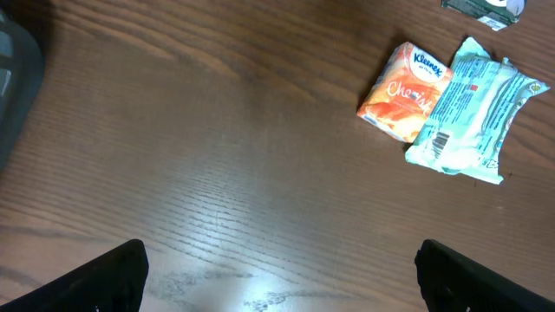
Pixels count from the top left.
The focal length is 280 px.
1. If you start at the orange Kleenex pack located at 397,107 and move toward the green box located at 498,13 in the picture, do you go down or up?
Up.
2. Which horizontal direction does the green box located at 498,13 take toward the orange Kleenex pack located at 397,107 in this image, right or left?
Left.
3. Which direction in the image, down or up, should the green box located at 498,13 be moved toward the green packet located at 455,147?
Down.
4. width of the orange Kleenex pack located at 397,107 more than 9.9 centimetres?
No.
